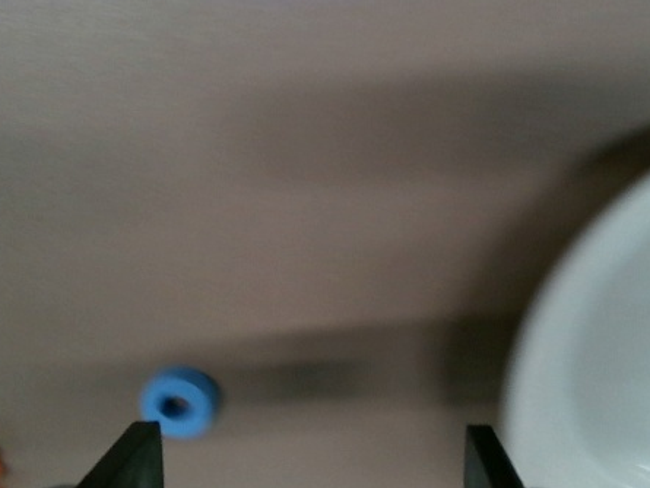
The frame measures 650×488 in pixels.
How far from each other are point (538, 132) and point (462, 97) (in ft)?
0.087

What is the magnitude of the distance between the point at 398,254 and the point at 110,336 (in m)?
0.105

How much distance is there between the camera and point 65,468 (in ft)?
0.735

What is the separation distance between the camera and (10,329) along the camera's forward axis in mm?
204

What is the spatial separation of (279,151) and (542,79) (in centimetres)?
8.3

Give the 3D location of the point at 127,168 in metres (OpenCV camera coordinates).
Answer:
(-0.062, -0.024, 0.182)

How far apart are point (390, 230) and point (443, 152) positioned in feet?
0.099

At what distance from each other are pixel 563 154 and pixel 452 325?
0.223 feet

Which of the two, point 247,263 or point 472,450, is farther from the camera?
point 247,263

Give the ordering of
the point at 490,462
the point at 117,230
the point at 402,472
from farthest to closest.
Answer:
1. the point at 402,472
2. the point at 117,230
3. the point at 490,462

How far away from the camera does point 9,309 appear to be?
201 mm

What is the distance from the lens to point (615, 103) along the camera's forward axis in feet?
0.551

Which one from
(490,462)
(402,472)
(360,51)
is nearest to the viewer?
(490,462)

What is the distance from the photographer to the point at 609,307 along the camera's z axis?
0.187 m

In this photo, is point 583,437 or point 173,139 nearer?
point 173,139

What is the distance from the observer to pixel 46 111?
0.177 meters

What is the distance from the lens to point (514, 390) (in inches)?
6.92

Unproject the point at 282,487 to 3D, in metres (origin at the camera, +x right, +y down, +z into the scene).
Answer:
(-0.016, 0.095, 0.223)

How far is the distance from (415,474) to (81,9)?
197mm

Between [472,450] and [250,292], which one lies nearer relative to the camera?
[472,450]

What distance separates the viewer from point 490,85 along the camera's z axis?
6.63 inches

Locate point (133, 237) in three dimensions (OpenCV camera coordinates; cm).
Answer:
(-6.3, -0.2, 19.0)

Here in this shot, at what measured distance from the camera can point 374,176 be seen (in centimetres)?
17.9
